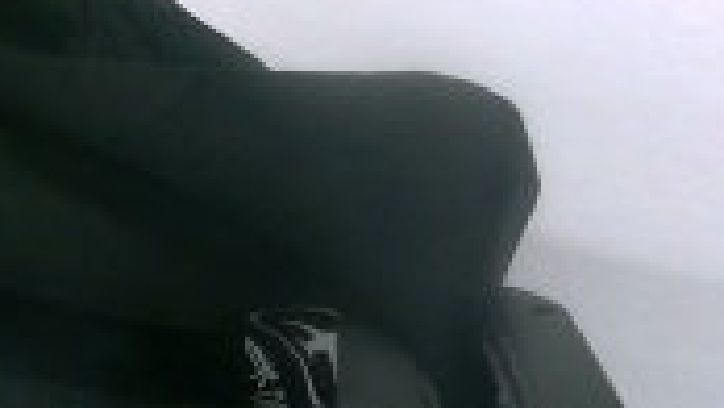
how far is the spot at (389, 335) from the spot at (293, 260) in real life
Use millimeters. 31
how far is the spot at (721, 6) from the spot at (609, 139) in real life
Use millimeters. 57
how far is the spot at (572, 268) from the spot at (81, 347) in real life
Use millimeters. 95
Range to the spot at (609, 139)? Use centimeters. 20.2
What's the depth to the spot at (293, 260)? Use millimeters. 138
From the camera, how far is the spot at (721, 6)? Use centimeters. 23.1
